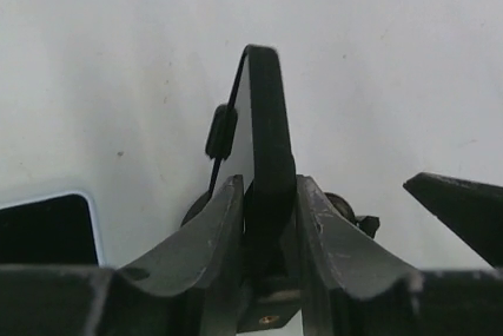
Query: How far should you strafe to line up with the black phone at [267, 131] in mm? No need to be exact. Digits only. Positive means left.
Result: 1
